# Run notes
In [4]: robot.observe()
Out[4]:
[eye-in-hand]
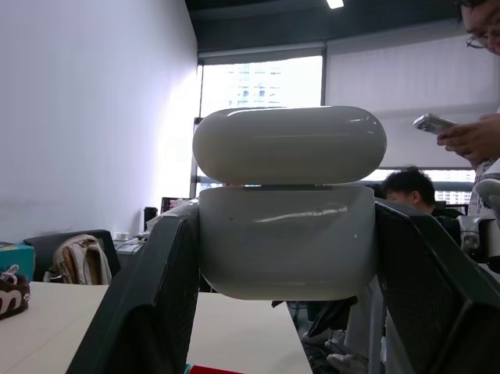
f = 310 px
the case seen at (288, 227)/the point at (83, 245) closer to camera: the case seen at (288, 227)
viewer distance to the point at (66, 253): 108.5 cm
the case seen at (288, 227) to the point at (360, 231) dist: 2.0 cm
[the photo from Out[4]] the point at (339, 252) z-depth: 8.4 cm
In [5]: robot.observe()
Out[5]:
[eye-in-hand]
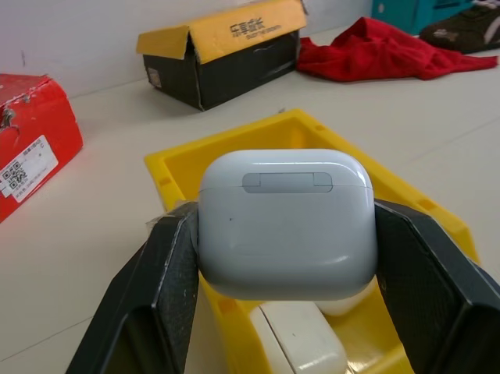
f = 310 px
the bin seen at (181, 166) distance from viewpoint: 23.1 cm
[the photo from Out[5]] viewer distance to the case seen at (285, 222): 8.4 cm
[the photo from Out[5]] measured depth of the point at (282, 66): 51.6 cm
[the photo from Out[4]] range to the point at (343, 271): 8.4 cm
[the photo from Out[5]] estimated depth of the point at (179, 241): 7.5 cm
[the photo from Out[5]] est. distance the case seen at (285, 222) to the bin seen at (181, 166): 16.1 cm
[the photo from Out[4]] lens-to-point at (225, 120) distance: 8.5 cm
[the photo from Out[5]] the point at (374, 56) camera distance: 48.1 cm
